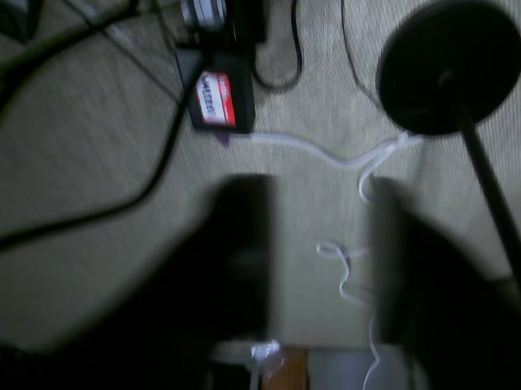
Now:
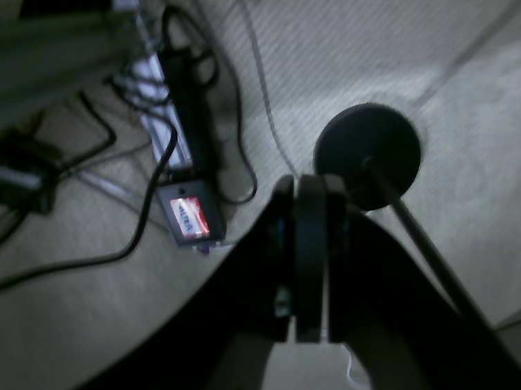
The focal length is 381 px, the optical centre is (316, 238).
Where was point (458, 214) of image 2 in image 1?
[519, 162]
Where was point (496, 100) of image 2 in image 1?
out of view
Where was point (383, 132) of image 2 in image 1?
[482, 44]
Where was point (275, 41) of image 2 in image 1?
out of view
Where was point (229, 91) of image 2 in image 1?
out of view
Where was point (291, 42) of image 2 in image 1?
out of view
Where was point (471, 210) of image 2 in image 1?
out of view
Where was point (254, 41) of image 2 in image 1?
out of view
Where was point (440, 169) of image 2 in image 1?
out of view
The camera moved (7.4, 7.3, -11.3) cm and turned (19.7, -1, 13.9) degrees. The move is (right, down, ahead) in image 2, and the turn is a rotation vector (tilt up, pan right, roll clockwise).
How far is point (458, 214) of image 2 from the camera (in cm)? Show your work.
Match in image 1: (519, 162)
Lens distortion: small
Corrected for the turn = (519, 162) rotated by (-19.7, 1, -13.9) degrees = (513, 246)
Disparity in x = 513 − 458 = 55 px
Pixels from centre = 513 − 316 = 197 px
Depth = (focal length × move right − pixels from centre × move ahead) / disparity = (381 × 7.4 − 197 × (-11.3)) / 55 = (2819.4 − (-2226.1)) / 55 = 5045.5 / 55 = 91.7 cm
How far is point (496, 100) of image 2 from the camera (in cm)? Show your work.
Match in image 1: out of view, so can't triangulate
Estimated depth ≈ 76.8 cm
